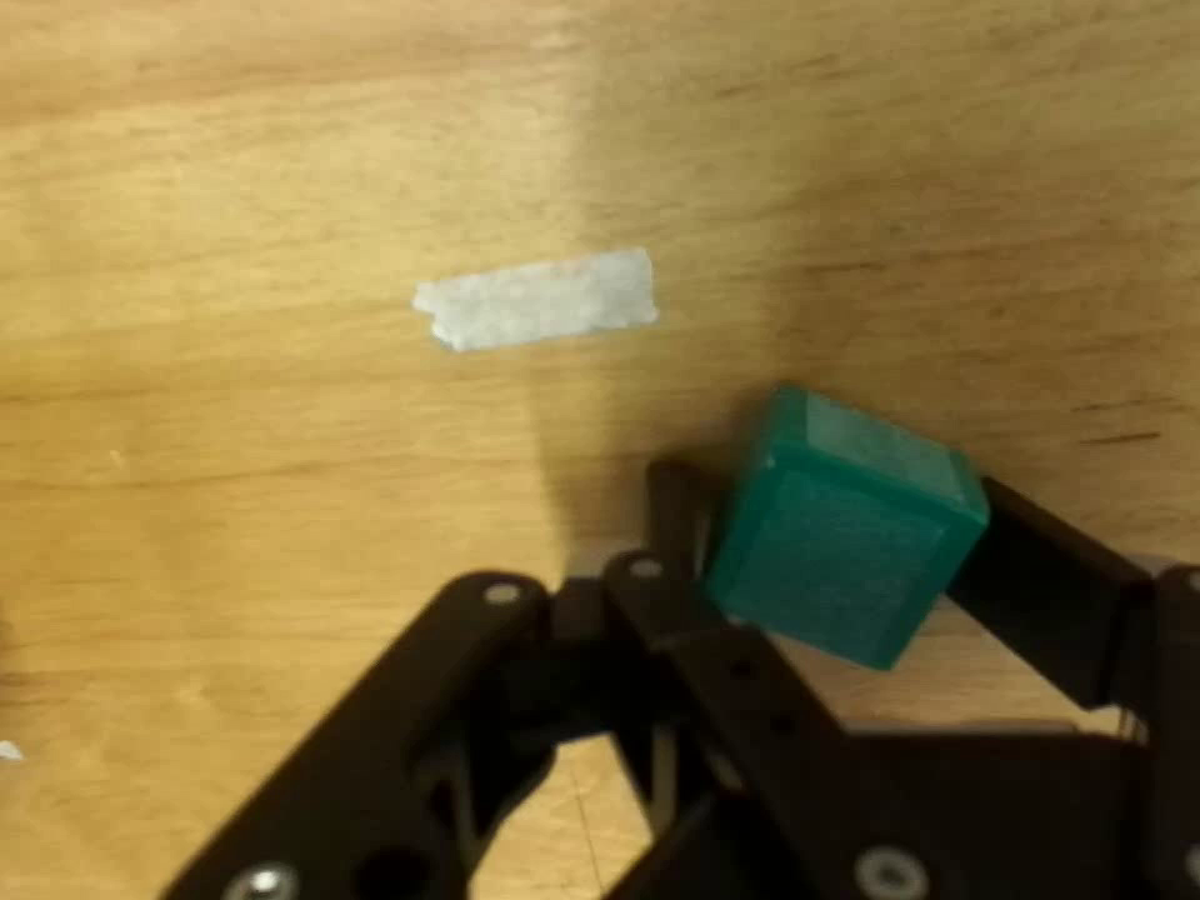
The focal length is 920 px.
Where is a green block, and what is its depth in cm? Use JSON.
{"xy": [841, 539], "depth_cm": 13.4}
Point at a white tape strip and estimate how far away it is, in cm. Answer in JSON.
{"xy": [538, 300], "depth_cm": 15.3}
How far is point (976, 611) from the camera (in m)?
0.153
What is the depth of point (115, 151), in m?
0.152
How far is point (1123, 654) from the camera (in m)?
0.100
